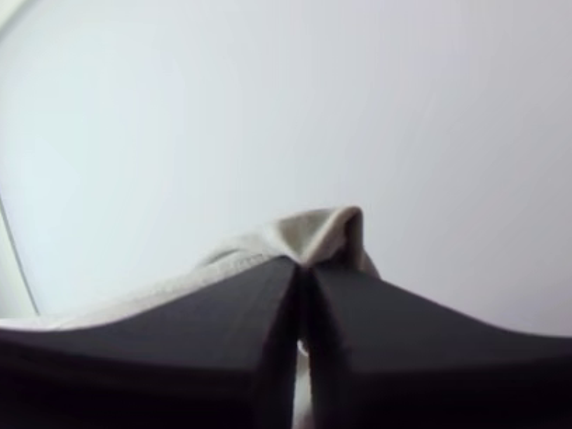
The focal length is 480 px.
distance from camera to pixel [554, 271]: 0.565 m
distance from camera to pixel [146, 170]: 0.840 m
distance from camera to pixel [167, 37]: 0.742 m
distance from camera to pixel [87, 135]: 0.905 m
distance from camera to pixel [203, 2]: 0.691 m
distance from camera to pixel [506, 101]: 0.532 m
